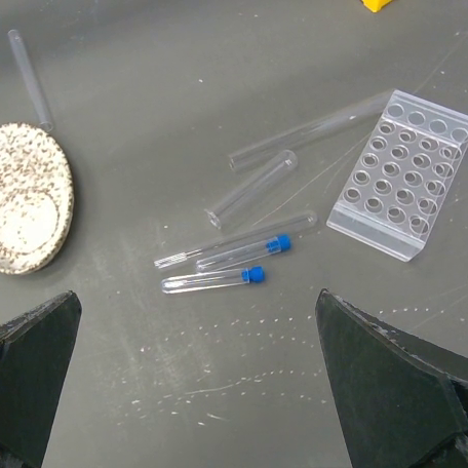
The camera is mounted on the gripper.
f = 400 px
The test tube seen at x=276, y=169 is placed, relative to the speckled plate seen at x=16, y=180, to the right in this shot.
With the speckled plate seen at x=16, y=180 as the reference, the long thin tube seen at x=302, y=221 lies to the right in the picture.
